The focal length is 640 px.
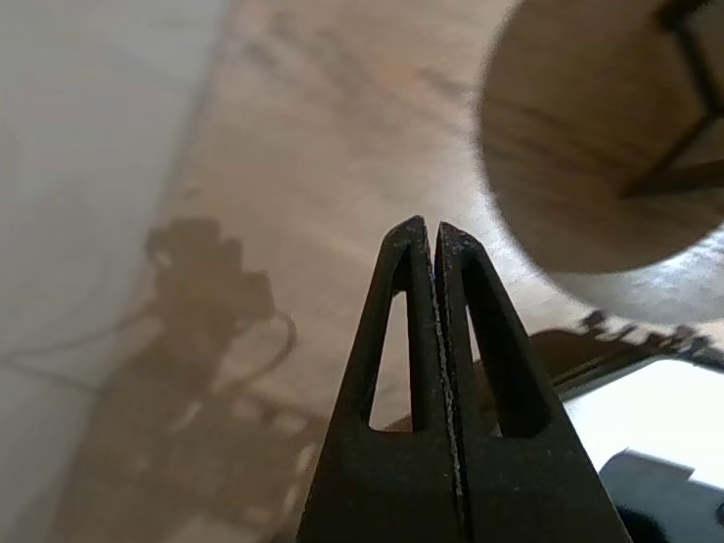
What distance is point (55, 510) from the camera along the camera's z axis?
0.991 m

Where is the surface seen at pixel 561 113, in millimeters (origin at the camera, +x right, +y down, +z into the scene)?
(250, -200, 792)

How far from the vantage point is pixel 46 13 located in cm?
47.3

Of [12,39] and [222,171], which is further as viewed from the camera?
[222,171]

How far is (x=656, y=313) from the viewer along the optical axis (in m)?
0.822

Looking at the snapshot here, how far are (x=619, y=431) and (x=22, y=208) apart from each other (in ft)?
1.858

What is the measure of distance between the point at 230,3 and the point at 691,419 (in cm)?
67.6

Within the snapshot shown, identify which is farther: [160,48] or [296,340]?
[296,340]

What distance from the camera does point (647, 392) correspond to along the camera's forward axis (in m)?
0.589

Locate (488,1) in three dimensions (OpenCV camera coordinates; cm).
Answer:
(15.4, -33.0, 76.8)

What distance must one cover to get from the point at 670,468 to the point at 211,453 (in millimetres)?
641

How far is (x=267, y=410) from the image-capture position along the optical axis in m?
0.952

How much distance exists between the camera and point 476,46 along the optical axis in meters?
0.774

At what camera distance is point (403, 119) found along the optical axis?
78.9cm

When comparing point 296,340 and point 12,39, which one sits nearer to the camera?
point 12,39

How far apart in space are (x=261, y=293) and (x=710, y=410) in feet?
1.955

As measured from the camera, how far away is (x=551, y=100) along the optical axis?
79.1 cm
